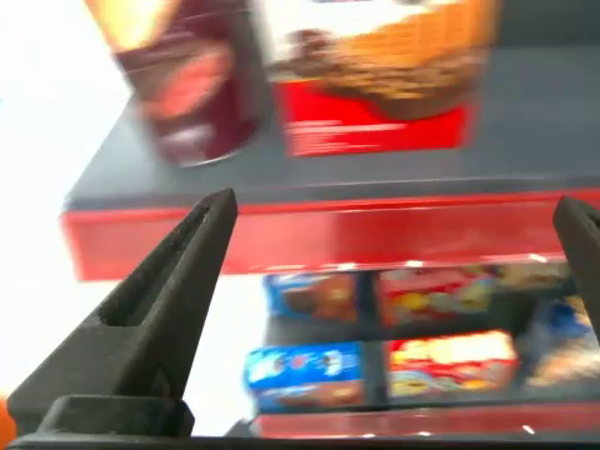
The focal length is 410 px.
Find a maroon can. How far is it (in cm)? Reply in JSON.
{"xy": [185, 60], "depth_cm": 18.9}
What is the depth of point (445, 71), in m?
0.192
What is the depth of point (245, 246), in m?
0.220
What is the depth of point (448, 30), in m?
0.176
